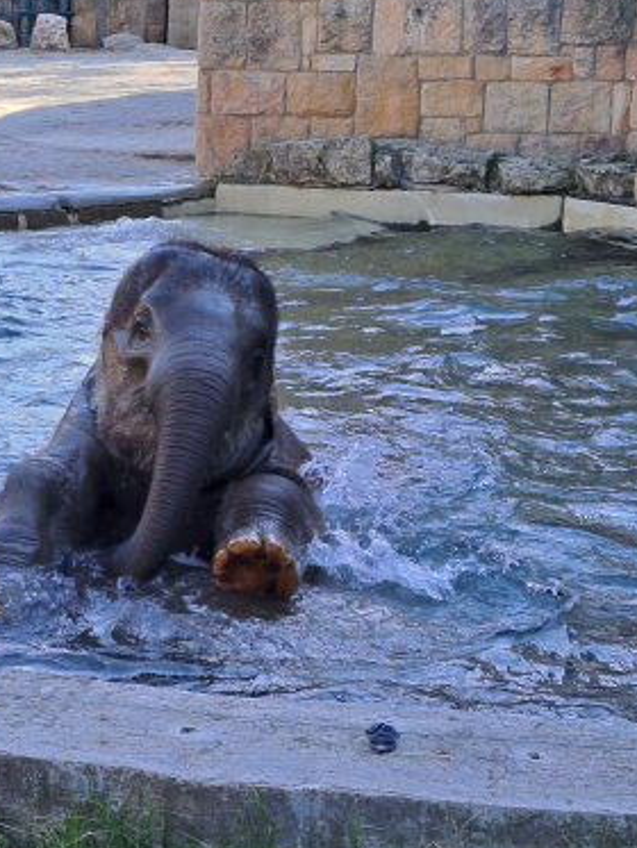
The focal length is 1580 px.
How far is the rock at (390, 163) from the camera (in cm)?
1240.6
